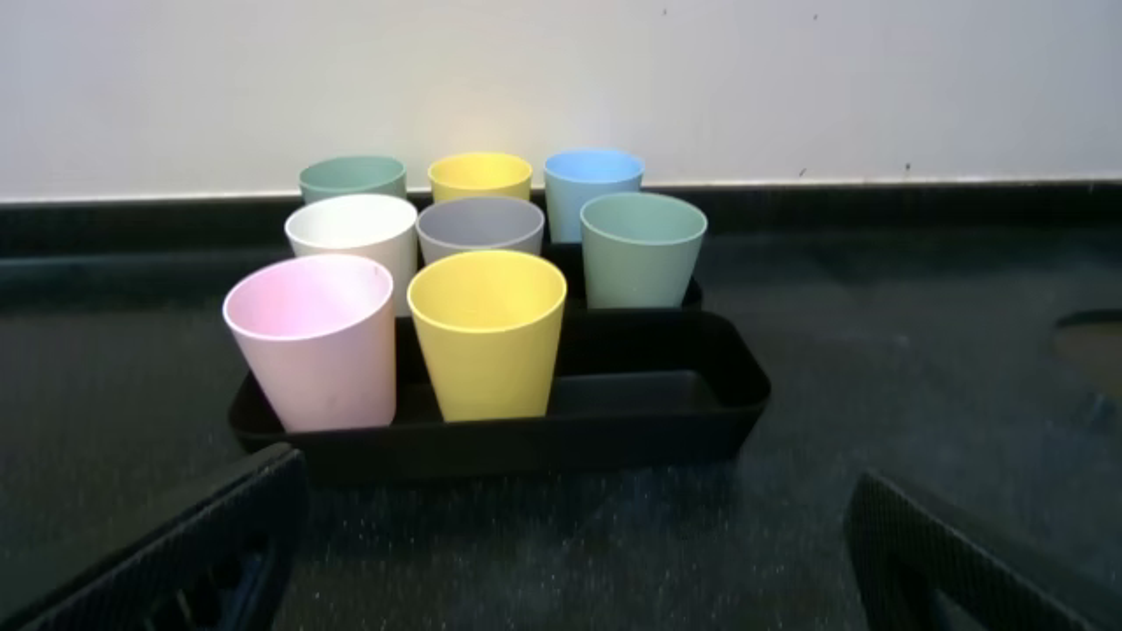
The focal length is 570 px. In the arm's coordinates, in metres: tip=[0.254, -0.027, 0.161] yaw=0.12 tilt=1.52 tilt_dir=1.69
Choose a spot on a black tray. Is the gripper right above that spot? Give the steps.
Black tray: pixel (660, 382)
Where the gripper would land: below the image
Offset right in the image ~ 0.056 m
Offset up in the image ~ 0.220 m
Image right, in the arm's axes = (cos(yaw), sin(yaw)) = (cos(0.12), sin(0.12)) = (0.993, 0.120)
Image up, in the arm's axes = (-sin(yaw), cos(yaw)) = (-0.120, 0.993)
Move = offset right * image right + offset up * image up = 0.056 * (0.993, 0.120) + 0.220 * (-0.120, 0.993) = (0.029, 0.225) m
Goal = tip + move = (0.254, -0.027) + (0.029, 0.225) = (0.283, 0.198) m
Distance to move = sqrt(0.029**2 + 0.225**2) = 0.227 m
Lined up (within 0.02 m)? 0.227 >= 0.02, so no
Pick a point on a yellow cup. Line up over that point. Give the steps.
Yellow cup: pixel (488, 291)
Where the gripper would land: below the image
Offset right in the image ~ -0.044 m
Offset up in the image ~ 0.195 m
Image right, in the arm's axes = (cos(yaw), sin(yaw)) = (cos(0.12), sin(0.12)) = (0.993, 0.120)
Image up, in the arm's axes = (-sin(yaw), cos(yaw)) = (-0.120, 0.993)
Move = offset right * image right + offset up * image up = -0.044 * (0.993, 0.120) + 0.195 * (-0.120, 0.993) = (-0.067, 0.188) m
Goal = tip + move = (0.254, -0.027) + (-0.067, 0.188) = (0.187, 0.161) m
Distance to move = sqrt((-0.067)**2 + 0.188**2) = 0.200 m
Lined up before the move (within 0.02 m)? 0.200 >= 0.02, so no
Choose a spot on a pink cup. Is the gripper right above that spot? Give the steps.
Pink cup: pixel (309, 307)
Where the gripper would land: below the image
Offset right in the image ~ -0.134 m
Offset up in the image ~ 0.180 m
Image right, in the arm's axes = (cos(yaw), sin(yaw)) = (cos(0.12), sin(0.12)) = (0.993, 0.120)
Image up, in the arm's axes = (-sin(yaw), cos(yaw)) = (-0.120, 0.993)
Move = offset right * image right + offset up * image up = -0.134 * (0.993, 0.120) + 0.180 * (-0.120, 0.993) = (-0.155, 0.163) m
Goal = tip + move = (0.254, -0.027) + (-0.155, 0.163) = (0.099, 0.136) m
Distance to move = sqrt((-0.155)**2 + 0.163**2) = 0.225 m
Lined up (within 0.02 m)? 0.225 >= 0.02, so no
